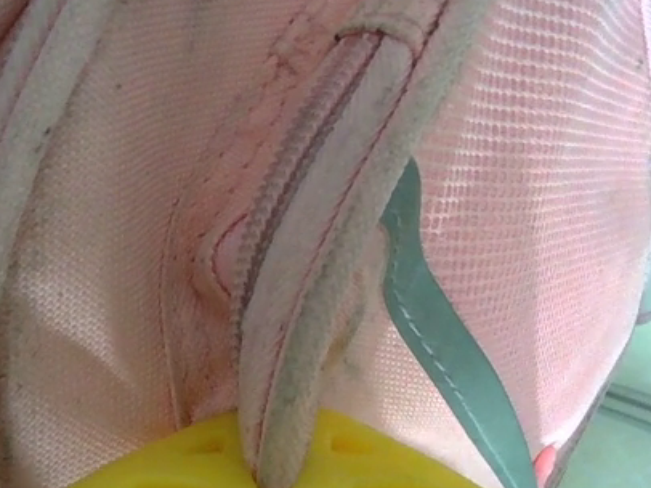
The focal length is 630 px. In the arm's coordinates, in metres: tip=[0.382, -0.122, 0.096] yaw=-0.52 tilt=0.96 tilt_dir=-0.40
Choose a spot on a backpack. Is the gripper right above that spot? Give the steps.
Backpack: pixel (141, 154)
Going straight down, the gripper lands at: (186, 405)
Offset right in the image ≈ 0.000 m
Offset up in the image ≈ 0.042 m
Image right, in the arm's axes = (cos(yaw), sin(yaw)) = (cos(-0.52), sin(-0.52)) = (0.868, -0.497)
Image up, in the arm's axes = (-sin(yaw), cos(yaw)) = (0.497, 0.868)
Move = offset right · image right + offset up · image up = 0.000 · (0.868, -0.497) + 0.042 · (0.497, 0.868) = (0.021, 0.036) m
Target = tip + move = (0.382, -0.122) + (0.021, 0.036) = (0.403, -0.086) m
Distance to move = √(0.021² + 0.036²) = 0.042 m
Lined up (within 0.02 m)? 0.042 ≥ 0.02, so no
